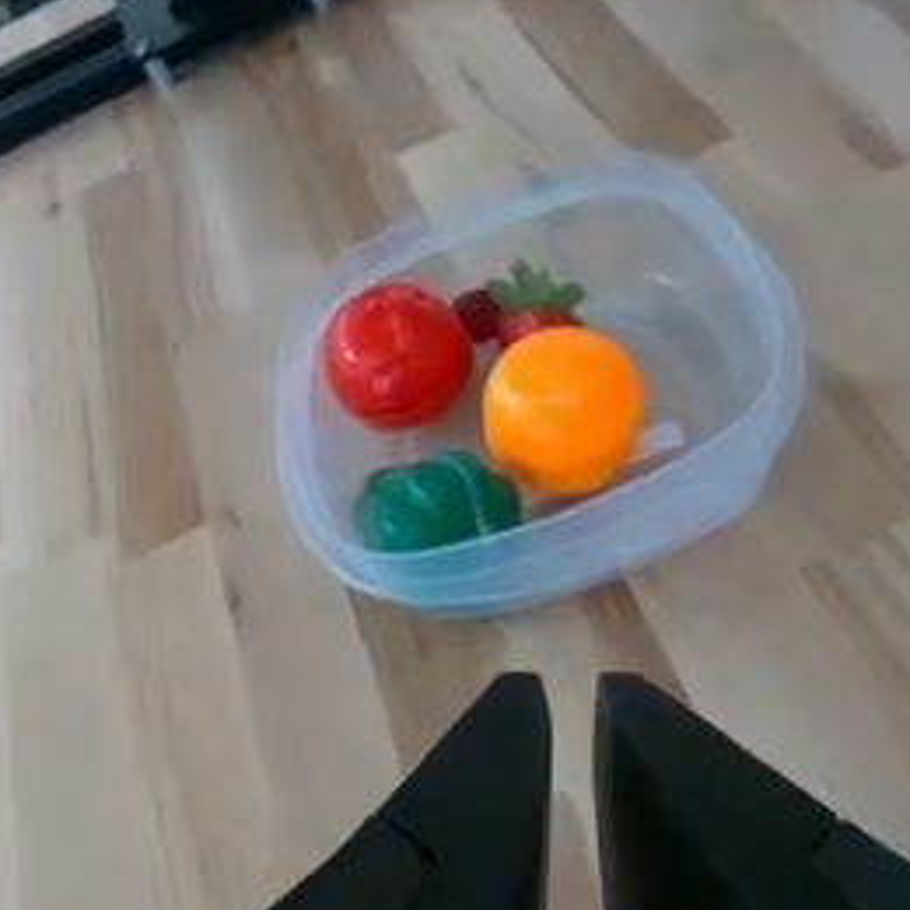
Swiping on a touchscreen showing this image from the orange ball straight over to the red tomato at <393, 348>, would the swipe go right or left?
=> Left
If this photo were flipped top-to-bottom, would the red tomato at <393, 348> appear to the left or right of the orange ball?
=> Left
